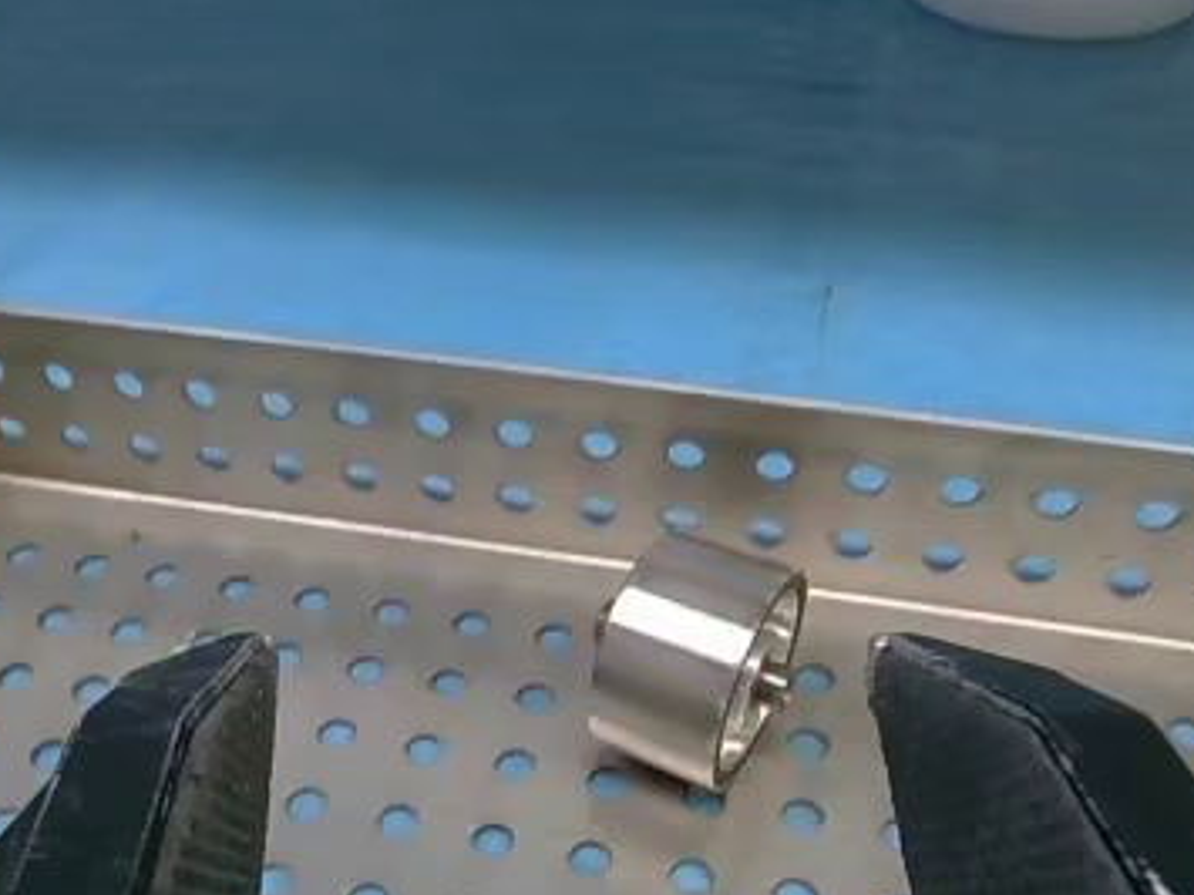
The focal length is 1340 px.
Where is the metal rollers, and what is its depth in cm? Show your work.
Position in the image: (697, 661)
Opposite edges: (647, 762), (736, 554)
Apparent size = sqrt((736 - 647)^2 + (762 - 554)^2) = 226 px
True size: about 3.3 cm
Distance = focal length * true size / apparent size = 1340 * 3.3 / 226 = 19.6 cm
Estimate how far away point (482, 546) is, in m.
0.254
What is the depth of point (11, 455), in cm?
27.0
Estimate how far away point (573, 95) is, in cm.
40.1
